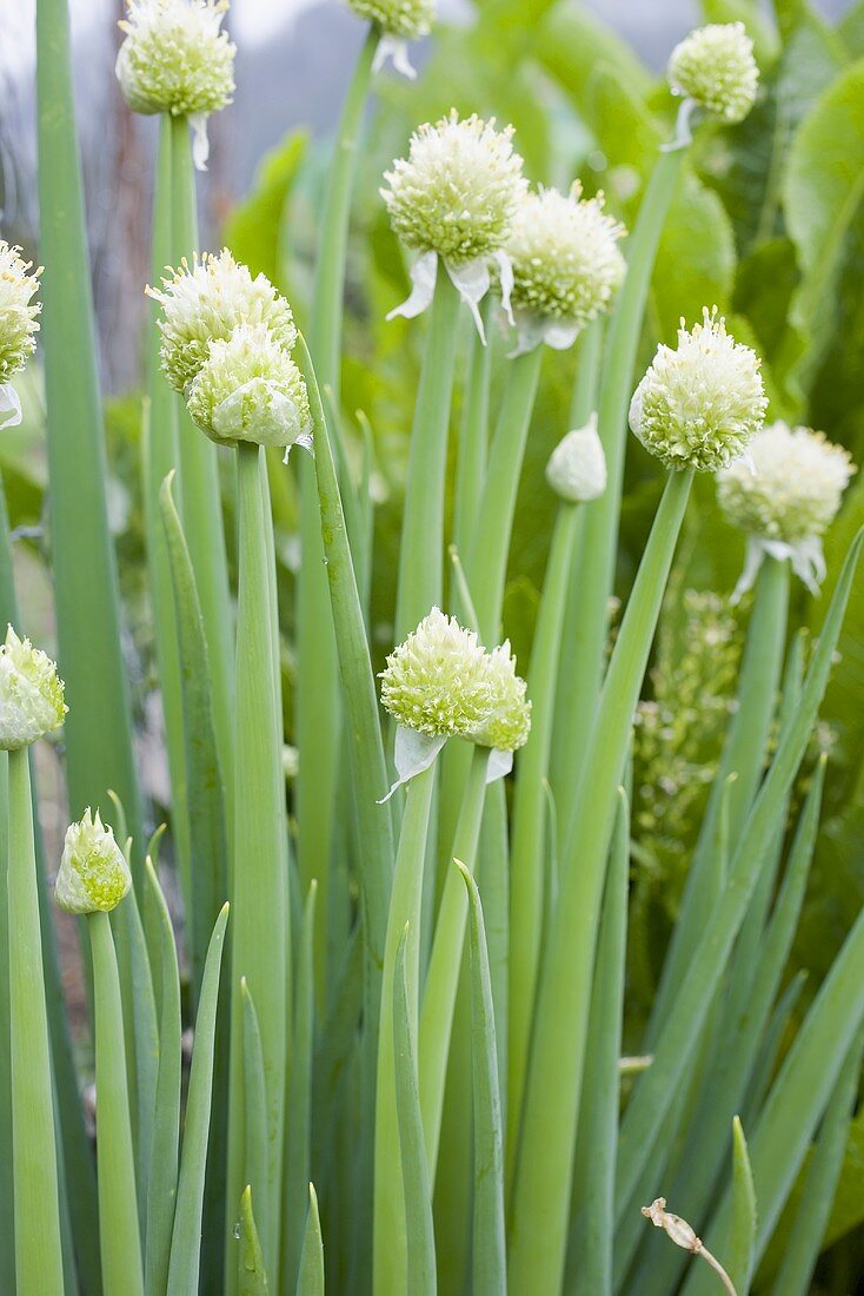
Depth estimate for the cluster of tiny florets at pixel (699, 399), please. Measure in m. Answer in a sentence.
It's roughly 0.511 meters from the lens.

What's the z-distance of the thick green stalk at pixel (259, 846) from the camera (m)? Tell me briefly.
About 0.556 meters.

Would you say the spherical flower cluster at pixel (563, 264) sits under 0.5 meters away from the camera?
No

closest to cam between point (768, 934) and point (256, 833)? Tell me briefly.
Closer: point (256, 833)

